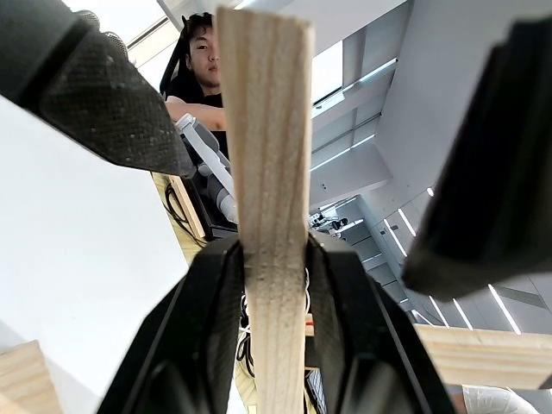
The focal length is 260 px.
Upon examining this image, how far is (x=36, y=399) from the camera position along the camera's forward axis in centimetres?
16.3

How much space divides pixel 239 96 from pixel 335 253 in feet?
0.172

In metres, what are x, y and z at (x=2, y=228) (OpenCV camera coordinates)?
(-0.214, 0.005, 0.201)

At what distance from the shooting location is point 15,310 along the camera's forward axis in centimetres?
18.5

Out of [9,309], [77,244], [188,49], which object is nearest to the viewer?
[9,309]

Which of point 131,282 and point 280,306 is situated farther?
point 131,282

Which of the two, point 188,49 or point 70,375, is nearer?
point 70,375

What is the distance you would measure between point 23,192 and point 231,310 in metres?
0.268

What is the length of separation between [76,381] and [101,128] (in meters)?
0.220

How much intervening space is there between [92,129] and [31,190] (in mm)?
243

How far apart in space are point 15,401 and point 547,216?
27.8 cm

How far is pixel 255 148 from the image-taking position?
0.253 feet

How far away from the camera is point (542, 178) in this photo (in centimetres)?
7.0

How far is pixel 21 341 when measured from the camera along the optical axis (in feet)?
0.587

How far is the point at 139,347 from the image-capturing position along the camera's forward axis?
0.186 ft

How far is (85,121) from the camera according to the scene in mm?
69

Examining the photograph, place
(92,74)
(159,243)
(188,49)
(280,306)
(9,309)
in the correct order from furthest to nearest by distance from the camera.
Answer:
(188,49), (159,243), (9,309), (280,306), (92,74)

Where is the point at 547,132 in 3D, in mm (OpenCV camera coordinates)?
(73, -24, 69)

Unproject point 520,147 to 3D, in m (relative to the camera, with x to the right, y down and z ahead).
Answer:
(0.068, -0.021, 0.072)

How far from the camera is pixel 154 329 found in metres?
0.060

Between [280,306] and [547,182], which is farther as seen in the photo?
[280,306]

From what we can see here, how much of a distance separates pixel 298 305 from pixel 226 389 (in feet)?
0.125

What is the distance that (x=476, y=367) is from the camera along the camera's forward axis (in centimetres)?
12.5
